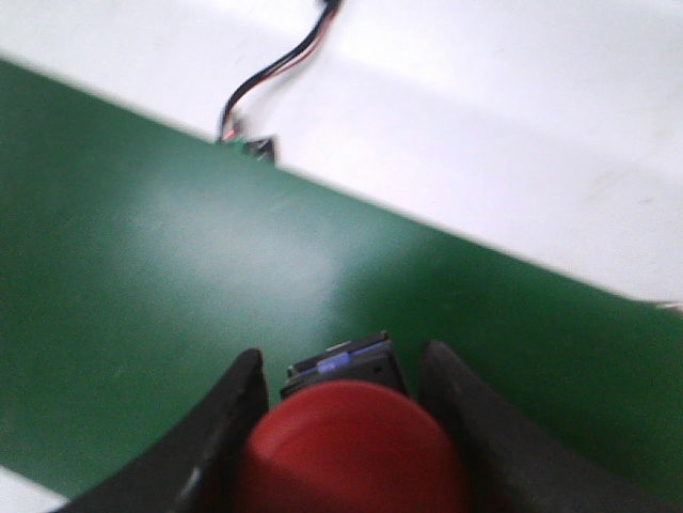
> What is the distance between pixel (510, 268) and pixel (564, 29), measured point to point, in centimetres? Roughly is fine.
Roughly 15cm.
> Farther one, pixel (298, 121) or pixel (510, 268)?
Pixel (298, 121).
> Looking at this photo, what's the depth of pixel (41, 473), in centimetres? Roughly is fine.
Roughly 21cm.
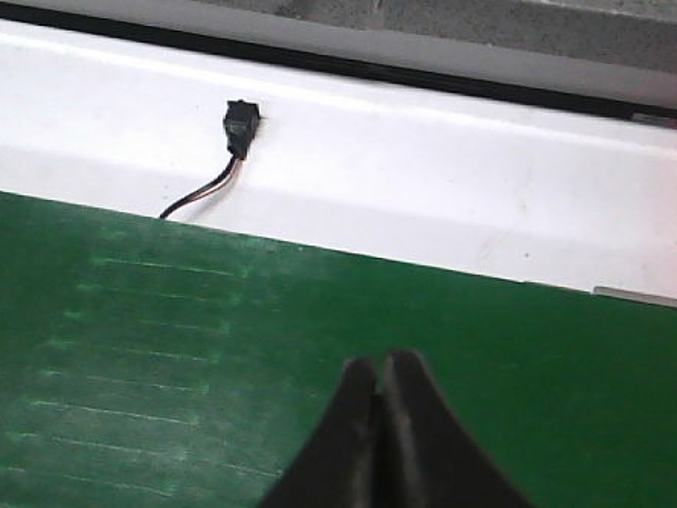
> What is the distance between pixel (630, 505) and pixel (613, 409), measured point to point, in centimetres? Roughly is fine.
Roughly 4cm.
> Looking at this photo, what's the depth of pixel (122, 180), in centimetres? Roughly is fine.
Roughly 49cm.
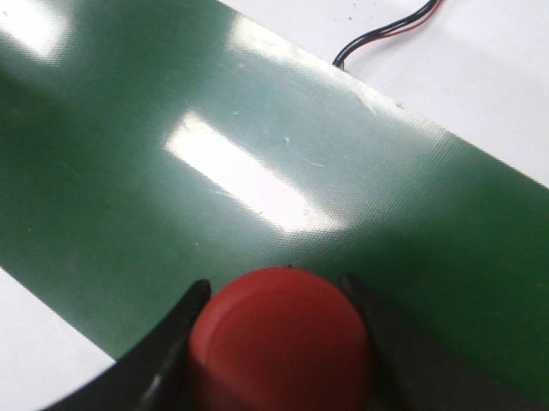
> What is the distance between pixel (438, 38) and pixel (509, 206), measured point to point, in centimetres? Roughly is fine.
Roughly 12cm.
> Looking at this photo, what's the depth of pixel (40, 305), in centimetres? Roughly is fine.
Roughly 25cm.
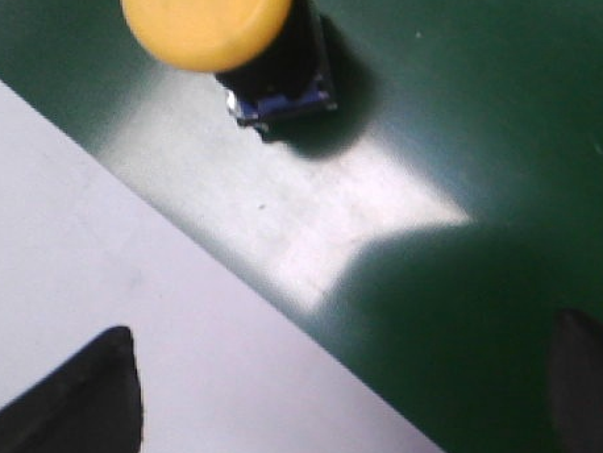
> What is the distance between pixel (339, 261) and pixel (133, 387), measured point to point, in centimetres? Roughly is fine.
Roughly 9cm.
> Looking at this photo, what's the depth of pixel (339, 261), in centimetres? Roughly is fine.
Roughly 20cm.
